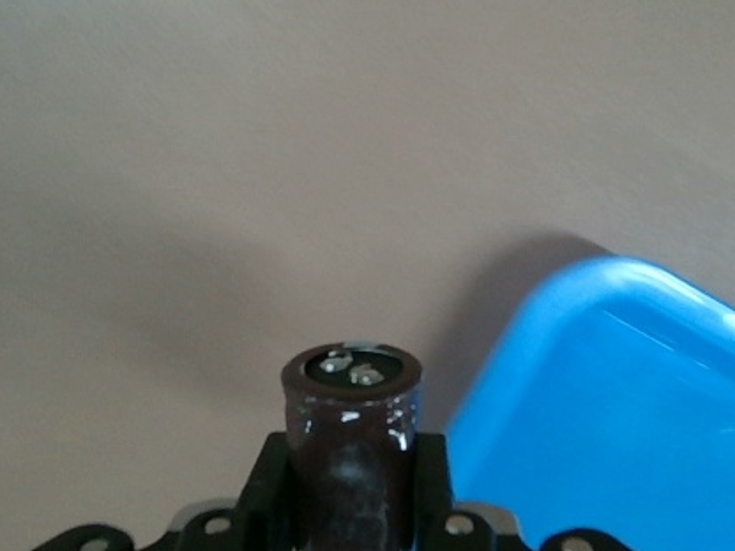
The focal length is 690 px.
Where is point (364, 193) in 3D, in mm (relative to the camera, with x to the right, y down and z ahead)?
(-1, -30, 250)

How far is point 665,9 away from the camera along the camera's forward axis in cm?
23.6

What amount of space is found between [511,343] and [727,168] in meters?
0.11

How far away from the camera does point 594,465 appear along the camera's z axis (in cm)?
26.8

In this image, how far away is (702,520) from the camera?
0.27m

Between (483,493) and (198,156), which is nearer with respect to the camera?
(198,156)

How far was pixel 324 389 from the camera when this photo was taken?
141 millimetres

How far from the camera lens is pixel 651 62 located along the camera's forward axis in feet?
0.79

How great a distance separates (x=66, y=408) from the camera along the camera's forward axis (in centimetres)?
26.6

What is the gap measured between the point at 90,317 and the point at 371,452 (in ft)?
0.52

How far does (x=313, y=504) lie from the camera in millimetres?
147

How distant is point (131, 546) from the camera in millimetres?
118

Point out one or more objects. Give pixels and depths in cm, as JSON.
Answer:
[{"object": "dark brown electrolytic capacitor", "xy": [352, 417], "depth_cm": 13.9}]

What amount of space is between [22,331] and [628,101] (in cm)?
23.9

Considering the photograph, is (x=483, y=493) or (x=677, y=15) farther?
(x=483, y=493)

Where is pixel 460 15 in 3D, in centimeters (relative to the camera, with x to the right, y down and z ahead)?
(3.3, -9.3, 23.8)

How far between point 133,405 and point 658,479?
0.21m
